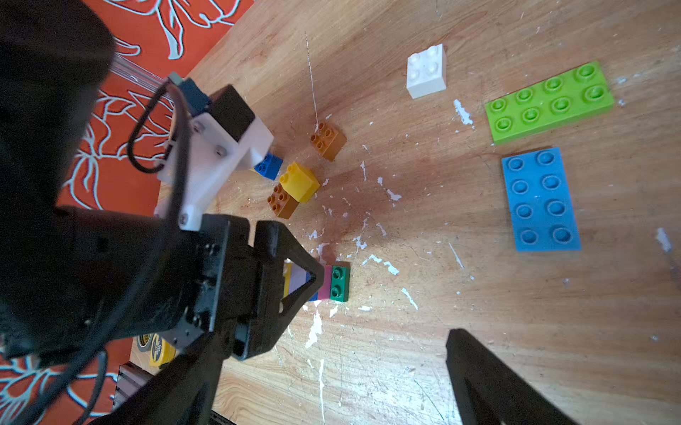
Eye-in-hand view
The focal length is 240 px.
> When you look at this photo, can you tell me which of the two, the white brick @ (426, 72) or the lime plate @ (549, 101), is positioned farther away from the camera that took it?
the white brick
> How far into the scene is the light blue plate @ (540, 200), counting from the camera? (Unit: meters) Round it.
0.16 m
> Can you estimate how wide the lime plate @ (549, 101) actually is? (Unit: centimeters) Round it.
3 cm
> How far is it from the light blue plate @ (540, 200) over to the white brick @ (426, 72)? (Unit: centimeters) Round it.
14 cm
